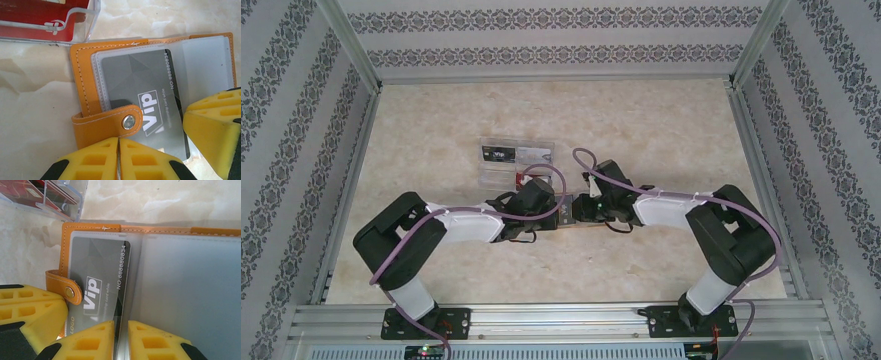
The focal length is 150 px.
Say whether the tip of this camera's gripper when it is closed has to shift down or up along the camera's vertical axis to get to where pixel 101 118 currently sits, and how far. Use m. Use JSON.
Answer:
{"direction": "up", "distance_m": 0.019}

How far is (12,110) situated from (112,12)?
3.55 inches

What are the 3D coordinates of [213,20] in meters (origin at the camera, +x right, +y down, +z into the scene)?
(0.099, -0.074, 0.152)

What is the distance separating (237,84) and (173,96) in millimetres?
104

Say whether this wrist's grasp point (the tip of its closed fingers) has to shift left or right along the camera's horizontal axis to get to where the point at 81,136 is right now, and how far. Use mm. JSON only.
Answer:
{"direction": "left", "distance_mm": 20}

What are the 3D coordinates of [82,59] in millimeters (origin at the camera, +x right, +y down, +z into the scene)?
(-22, -19, 90)

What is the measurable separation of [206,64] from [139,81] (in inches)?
2.59

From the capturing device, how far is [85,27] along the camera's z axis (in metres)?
0.098

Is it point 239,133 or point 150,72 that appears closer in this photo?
point 239,133

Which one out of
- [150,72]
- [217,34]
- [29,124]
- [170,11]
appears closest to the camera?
[29,124]

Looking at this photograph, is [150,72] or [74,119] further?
[150,72]

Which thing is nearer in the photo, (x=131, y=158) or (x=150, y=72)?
(x=131, y=158)

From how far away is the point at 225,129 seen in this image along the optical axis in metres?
0.074

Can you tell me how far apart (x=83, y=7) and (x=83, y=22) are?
0.073 ft

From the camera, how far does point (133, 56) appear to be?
0.335ft

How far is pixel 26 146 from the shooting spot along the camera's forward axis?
3.18 inches

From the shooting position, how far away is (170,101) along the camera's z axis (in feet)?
0.362

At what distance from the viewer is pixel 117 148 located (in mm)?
82

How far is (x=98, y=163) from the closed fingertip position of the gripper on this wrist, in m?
0.024

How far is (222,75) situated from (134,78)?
0.089m

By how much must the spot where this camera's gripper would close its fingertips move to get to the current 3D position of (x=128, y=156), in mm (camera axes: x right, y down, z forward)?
(4, -4, -27)

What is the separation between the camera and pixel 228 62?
136 mm

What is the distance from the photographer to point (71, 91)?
0.092m

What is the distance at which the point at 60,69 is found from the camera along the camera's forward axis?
90 mm

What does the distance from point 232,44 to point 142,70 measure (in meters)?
0.120

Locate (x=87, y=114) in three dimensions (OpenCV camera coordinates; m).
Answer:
(-0.018, 0.014, 0.089)

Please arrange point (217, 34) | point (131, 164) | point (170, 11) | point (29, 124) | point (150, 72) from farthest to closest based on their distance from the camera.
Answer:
point (217, 34)
point (170, 11)
point (150, 72)
point (29, 124)
point (131, 164)
